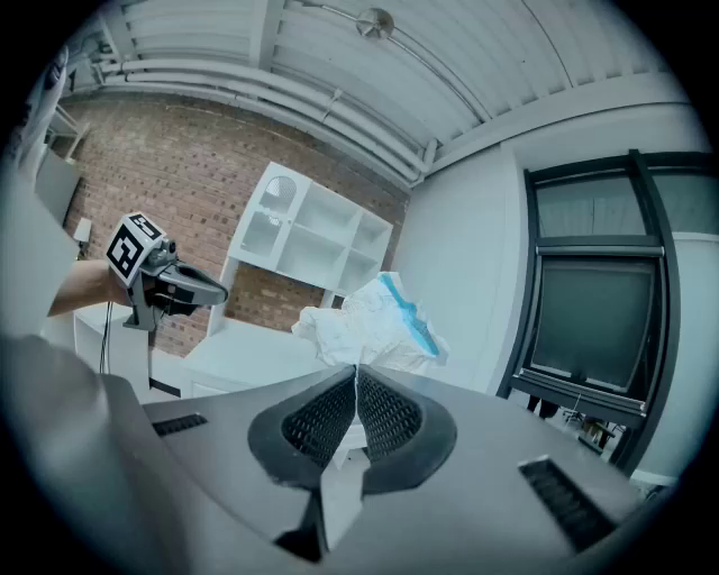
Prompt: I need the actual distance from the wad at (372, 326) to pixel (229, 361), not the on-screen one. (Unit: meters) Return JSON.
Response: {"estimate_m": 0.964}

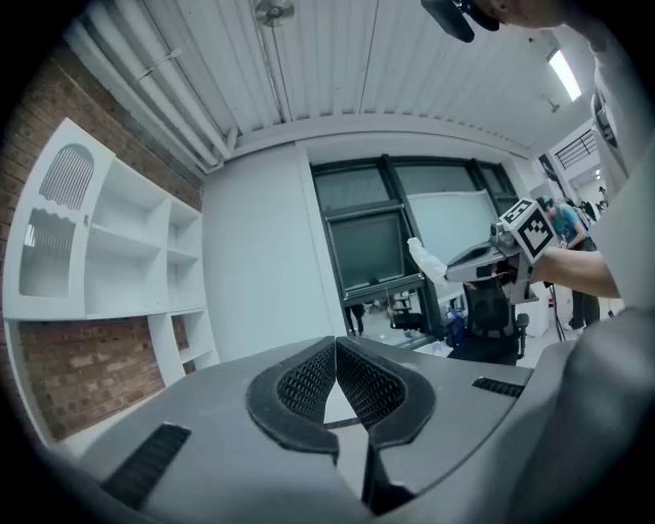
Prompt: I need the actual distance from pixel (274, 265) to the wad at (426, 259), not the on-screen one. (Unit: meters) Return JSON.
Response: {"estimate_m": 1.100}

